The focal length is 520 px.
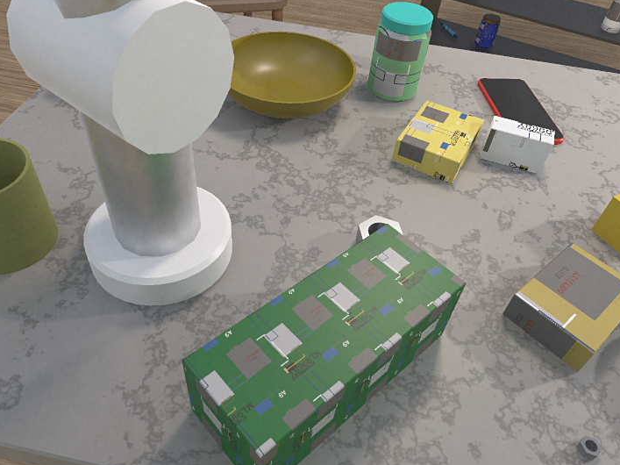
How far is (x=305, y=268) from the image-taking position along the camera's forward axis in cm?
46.6

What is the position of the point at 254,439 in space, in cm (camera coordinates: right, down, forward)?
(-3.1, 11.5, 28.7)

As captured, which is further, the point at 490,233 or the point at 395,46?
the point at 395,46

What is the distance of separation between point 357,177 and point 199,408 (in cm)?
30.5

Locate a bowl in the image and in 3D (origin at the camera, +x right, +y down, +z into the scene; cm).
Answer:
[288,74], at (-2.8, -21.0, 68.7)

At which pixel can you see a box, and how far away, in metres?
(318, 353), 0.327 metres

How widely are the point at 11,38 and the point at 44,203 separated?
162 mm

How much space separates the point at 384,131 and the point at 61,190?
363mm

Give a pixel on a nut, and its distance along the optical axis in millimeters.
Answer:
(592, 444), 370 millimeters

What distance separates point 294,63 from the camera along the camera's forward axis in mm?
690

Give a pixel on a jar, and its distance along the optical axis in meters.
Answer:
[399,51], 0.613 meters

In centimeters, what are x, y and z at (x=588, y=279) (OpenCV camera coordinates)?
(23.8, 4.0, 44.3)

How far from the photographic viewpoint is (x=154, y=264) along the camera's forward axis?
0.41 m

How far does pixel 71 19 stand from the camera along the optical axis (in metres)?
0.28

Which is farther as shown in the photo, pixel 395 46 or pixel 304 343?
pixel 395 46

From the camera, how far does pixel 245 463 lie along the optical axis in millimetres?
316

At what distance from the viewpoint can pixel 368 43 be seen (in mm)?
777

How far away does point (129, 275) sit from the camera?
0.40 metres

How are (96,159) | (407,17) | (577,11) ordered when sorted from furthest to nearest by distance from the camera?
(577,11) > (407,17) > (96,159)

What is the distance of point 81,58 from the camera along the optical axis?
280mm

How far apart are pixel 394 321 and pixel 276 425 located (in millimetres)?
106
